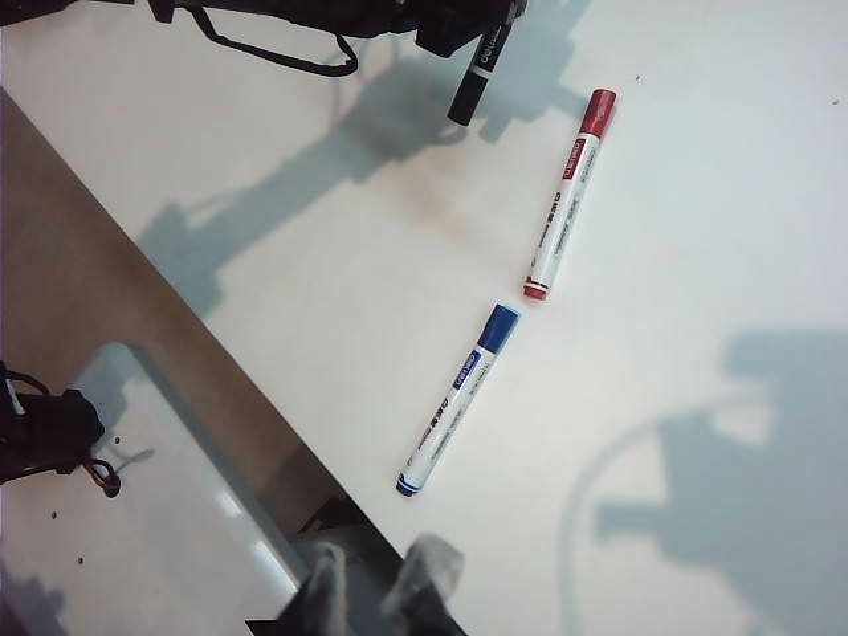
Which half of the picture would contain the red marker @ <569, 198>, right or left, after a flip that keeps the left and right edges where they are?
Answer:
right
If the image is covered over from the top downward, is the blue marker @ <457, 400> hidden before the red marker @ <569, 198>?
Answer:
no
